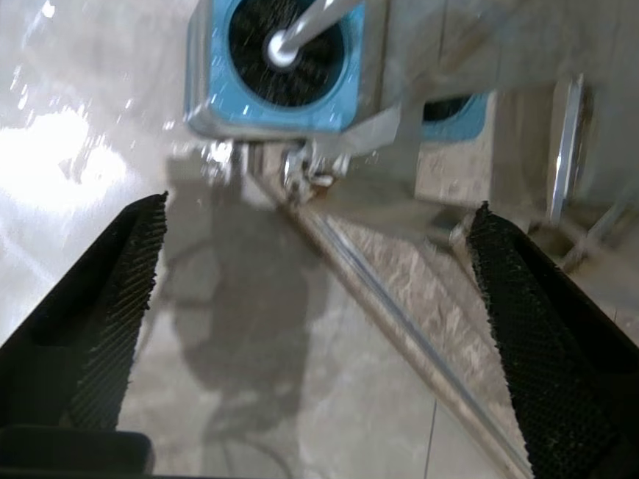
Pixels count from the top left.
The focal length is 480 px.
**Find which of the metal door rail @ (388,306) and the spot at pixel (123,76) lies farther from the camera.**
It's the metal door rail @ (388,306).

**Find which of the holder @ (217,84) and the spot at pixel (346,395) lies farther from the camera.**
It's the spot at pixel (346,395).

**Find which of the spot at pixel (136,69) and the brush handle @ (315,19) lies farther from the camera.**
It's the spot at pixel (136,69).

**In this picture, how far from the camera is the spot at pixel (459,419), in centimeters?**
60 centimeters or so.

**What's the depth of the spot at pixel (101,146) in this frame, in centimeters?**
Around 40 centimeters.

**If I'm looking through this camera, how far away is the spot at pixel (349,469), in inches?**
It's 22 inches away.

